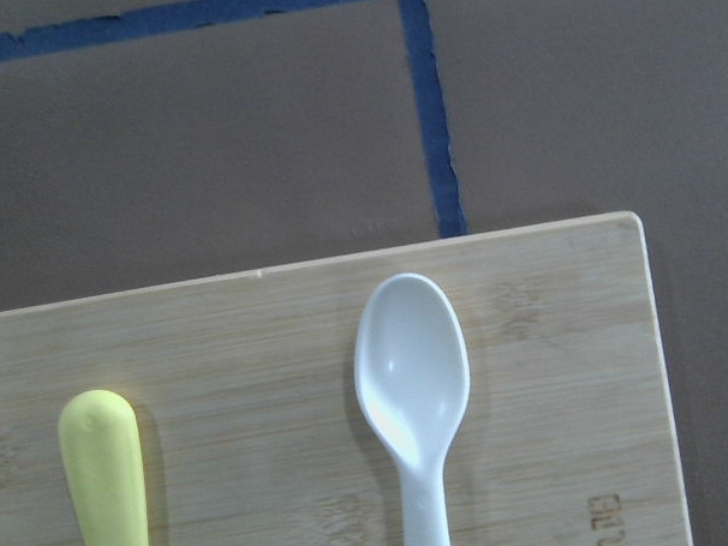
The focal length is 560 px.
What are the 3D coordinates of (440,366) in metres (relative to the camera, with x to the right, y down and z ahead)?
(0.023, 0.028, 0.167)

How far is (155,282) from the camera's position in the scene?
0.19 metres

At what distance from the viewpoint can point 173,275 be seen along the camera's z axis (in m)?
0.19

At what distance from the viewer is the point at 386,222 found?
0.19 metres

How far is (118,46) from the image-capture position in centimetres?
19.2

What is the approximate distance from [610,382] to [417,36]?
0.429 ft

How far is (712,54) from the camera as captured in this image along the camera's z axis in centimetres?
19.1

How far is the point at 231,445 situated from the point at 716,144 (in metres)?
0.19

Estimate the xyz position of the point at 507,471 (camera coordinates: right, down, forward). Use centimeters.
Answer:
(4.5, 6.2, 17.4)

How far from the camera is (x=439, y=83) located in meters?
0.19

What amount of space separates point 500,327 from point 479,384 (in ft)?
0.06

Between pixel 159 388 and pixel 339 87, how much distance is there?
0.12 metres

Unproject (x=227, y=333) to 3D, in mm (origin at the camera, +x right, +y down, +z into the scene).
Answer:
(-43, 19, 175)

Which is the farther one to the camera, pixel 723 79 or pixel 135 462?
pixel 723 79

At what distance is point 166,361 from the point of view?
0.17 metres

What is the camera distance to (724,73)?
19.1cm

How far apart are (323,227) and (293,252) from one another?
13 mm

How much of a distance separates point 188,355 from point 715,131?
191 millimetres

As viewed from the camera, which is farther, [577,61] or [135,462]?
[577,61]

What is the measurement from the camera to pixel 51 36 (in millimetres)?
192
